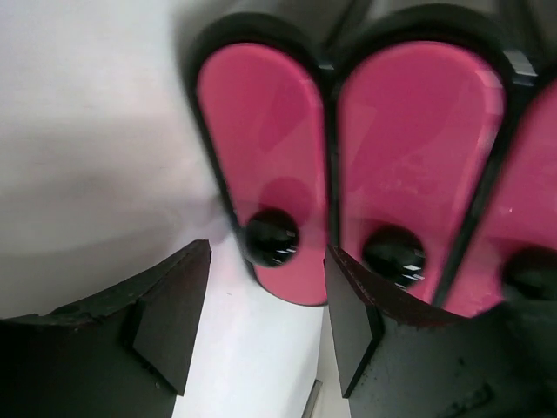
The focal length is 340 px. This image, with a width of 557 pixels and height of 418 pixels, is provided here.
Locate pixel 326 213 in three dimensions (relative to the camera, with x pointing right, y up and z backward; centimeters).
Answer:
(2.2, -0.1, -15.9)

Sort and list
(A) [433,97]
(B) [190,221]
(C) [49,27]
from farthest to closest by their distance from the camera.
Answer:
1. (B) [190,221]
2. (A) [433,97]
3. (C) [49,27]

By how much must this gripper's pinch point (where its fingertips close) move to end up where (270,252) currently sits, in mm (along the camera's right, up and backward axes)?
(2, -3, -13)

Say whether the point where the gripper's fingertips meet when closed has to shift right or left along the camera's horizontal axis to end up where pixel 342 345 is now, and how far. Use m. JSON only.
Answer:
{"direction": "right", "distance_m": 0.026}

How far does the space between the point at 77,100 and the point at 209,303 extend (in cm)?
12.6

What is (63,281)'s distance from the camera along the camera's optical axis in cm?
9.9

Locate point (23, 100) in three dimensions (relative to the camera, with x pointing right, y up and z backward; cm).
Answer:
(-6.2, 2.7, -8.2)

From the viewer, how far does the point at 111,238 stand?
115 millimetres

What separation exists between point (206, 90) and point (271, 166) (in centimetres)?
4.1

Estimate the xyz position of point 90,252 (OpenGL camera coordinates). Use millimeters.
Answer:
(-59, -13, -107)

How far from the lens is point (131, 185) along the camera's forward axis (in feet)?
0.395

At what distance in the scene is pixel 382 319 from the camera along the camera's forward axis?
0.071 meters

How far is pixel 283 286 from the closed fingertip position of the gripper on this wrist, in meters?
0.080

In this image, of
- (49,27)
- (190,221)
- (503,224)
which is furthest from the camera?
(190,221)

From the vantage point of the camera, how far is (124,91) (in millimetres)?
111

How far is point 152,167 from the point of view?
0.428ft

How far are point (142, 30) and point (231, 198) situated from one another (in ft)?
0.286

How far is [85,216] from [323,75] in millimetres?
89

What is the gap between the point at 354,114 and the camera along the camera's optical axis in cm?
12.2

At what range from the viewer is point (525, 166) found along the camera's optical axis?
0.116m

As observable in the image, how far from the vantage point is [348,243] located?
16.6cm

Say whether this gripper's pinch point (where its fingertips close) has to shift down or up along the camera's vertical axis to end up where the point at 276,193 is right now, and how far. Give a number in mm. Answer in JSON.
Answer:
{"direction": "up", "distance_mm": 25}

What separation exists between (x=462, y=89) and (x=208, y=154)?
0.108 meters

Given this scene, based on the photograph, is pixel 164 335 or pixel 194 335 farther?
pixel 194 335

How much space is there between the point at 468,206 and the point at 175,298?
0.115 meters

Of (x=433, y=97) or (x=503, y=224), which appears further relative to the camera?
(x=503, y=224)

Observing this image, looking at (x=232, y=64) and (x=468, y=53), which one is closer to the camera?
(x=468, y=53)
